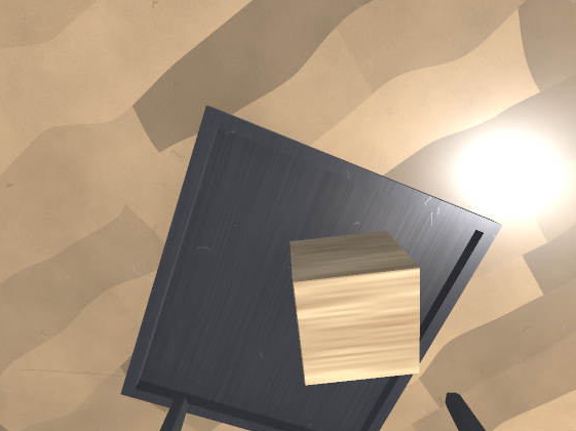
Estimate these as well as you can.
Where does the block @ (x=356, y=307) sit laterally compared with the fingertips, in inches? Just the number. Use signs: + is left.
-0.7

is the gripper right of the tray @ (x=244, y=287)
yes

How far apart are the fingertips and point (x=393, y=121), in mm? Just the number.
130

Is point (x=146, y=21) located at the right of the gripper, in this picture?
no

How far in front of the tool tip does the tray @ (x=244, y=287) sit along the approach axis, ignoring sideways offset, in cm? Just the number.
7.9

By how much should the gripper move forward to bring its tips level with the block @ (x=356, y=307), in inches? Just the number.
1.1

